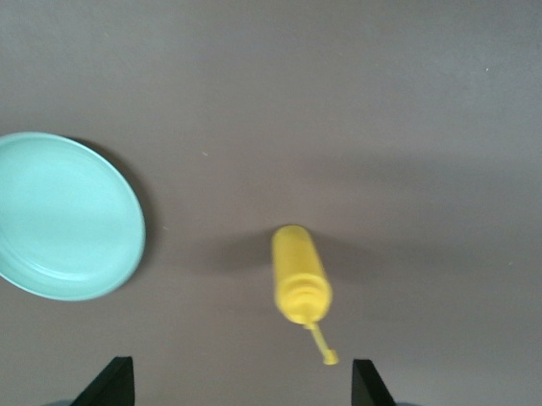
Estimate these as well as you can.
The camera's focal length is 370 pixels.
[request] From the middle of the image, which direction, left or right, should a sideways sweep go so that it reaches the border having never met the mint-green plate @ column 52, row 216?
A: left
B: right
[reply] B
[request] Reading the photo right to left like a line of Arabic text, do you come to the mint-green plate @ column 52, row 216 after or before the photo's centre?
A: after
B: before
[reply] A
